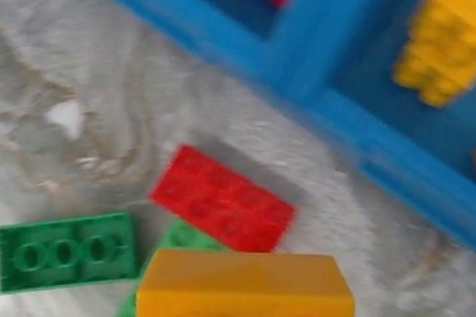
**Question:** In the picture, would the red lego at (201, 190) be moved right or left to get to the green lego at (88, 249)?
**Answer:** left

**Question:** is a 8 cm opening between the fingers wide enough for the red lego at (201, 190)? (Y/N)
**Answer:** Y

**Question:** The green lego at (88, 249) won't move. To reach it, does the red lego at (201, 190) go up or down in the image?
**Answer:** down

